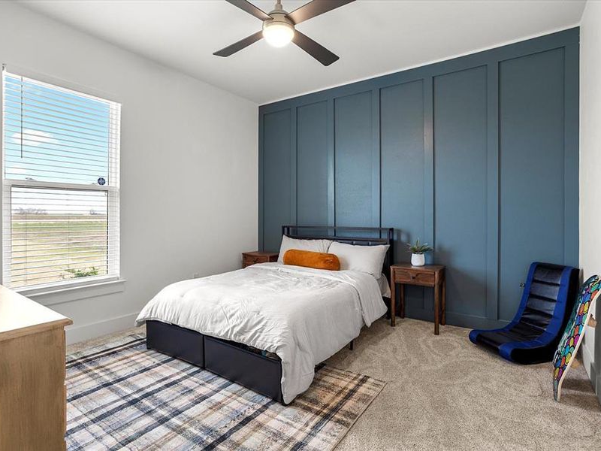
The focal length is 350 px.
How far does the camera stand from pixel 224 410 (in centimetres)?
215

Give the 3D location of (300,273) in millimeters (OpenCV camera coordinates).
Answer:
(-7, 506, 3636)

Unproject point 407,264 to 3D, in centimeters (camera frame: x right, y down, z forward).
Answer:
(121, 44, 397)

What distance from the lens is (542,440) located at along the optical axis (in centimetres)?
189

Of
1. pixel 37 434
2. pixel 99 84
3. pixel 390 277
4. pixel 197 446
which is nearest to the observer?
pixel 37 434

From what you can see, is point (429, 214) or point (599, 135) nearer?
point (599, 135)

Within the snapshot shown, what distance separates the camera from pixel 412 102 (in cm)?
404

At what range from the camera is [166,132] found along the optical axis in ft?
13.0

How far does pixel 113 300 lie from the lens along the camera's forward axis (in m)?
3.47

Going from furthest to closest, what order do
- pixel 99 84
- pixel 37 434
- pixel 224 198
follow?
pixel 224 198 > pixel 99 84 > pixel 37 434

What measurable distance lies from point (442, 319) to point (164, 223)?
3278 millimetres

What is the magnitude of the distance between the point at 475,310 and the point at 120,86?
4.34 metres

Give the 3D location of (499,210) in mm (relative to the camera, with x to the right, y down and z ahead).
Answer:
(2007, -155, 3565)

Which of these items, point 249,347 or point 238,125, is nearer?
point 249,347

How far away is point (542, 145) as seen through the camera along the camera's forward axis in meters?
3.37

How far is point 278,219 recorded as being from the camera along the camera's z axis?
5.16 meters

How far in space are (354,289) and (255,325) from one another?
45.1 inches

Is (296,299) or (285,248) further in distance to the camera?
(285,248)

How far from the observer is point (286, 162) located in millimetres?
5067

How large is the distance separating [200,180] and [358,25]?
8.18ft

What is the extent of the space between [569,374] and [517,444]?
1192 mm

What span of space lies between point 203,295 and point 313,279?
3.54 feet

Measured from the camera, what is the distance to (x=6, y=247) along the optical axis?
8.99ft
